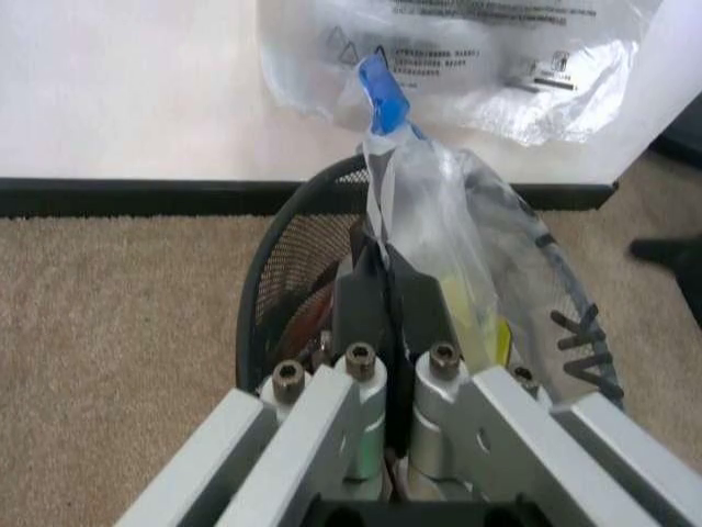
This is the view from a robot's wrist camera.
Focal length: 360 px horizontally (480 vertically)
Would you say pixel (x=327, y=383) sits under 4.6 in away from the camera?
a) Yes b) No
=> a
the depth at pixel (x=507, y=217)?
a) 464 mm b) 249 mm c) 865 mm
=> b
